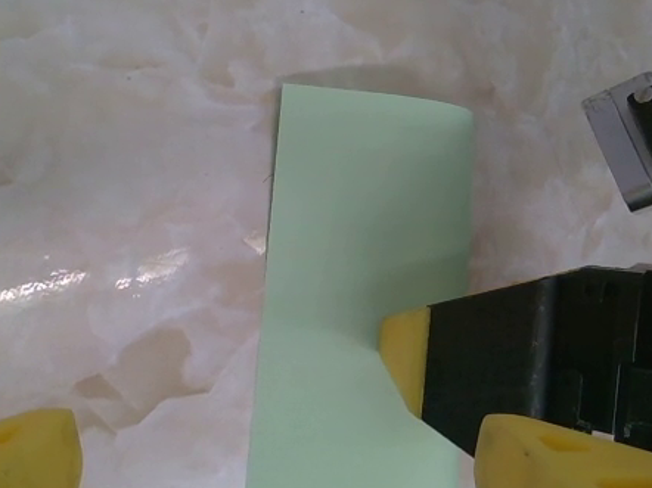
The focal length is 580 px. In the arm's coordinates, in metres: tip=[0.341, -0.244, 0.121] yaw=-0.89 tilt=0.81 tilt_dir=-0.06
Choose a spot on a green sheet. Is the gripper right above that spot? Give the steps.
Green sheet: at (351, 482)
Going straight down, the gripper lands at: (83, 368)
Gap right in the image: about 0.109 m
Gap up in the image: about -0.052 m
Image right, in the arm's axes = (cos(yaw), sin(yaw)) = (cos(-0.89), sin(-0.89)) = (0.629, -0.777)
Image up, in the arm's axes = (-sin(yaw), cos(yaw)) = (0.777, 0.629)
Move = gap right * image right + gap up * image up = 0.109 * (0.629, -0.777) + (-0.052) * (0.777, 0.629) = (0.028, -0.117) m
New position = tip + move = (0.341, -0.244) + (0.028, -0.117) = (0.369, -0.361) m
Length of the move = sqrt(0.028^2 + (-0.117)^2) = 0.120 m
Lined up (within 0.02 m)? 0.120 >= 0.02, so no
